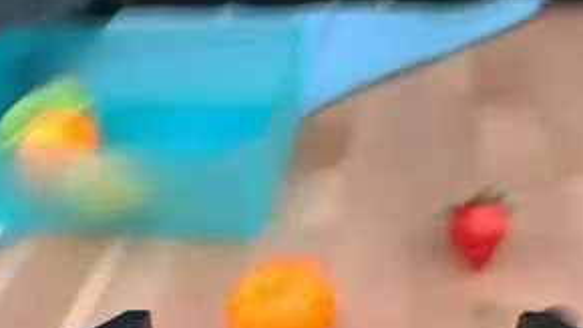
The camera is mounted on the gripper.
- I'd like to know the width of the strawberry @ (479, 218). Use centimetres.
- Maybe 3.4 cm.
- From where this photo was taken, how far away is the strawberry @ (479, 218), in centimetres?
- Its depth is about 34.7 cm.
- Need depth of the orange ball @ (282, 294) from the camera. Use centimetres.
- The camera is 29.7 cm from the orange ball @ (282, 294).
